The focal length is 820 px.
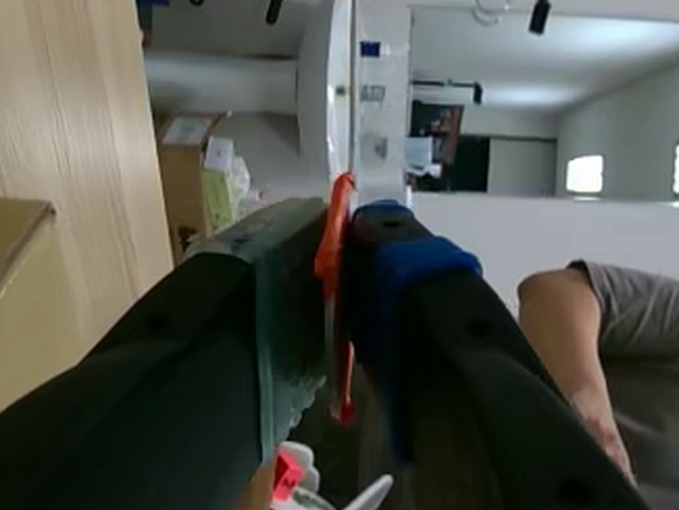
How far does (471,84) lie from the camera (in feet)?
8.71

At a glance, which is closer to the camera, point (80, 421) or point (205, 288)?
point (80, 421)

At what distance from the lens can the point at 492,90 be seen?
2.66 meters

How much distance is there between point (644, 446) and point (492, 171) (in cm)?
179.5

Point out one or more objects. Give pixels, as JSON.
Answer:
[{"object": "paddle", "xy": [334, 242]}]

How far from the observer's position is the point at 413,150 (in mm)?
2553

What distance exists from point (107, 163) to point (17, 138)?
118mm

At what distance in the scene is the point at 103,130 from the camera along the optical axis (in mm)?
499

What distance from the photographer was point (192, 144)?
6.860 feet

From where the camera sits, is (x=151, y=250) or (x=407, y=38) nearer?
(x=151, y=250)

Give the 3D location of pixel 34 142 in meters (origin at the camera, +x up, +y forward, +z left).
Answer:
(0.056, 0.411, 0.149)

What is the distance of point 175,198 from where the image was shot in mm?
2144

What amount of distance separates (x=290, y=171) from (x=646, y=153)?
1.18 metres

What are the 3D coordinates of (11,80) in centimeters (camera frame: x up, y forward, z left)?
(8.0, 38.2, 14.9)

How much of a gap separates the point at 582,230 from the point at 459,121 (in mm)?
529

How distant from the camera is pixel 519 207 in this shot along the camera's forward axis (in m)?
2.52

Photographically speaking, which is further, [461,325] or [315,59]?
[315,59]

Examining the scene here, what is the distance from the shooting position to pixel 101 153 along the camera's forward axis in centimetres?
49.8
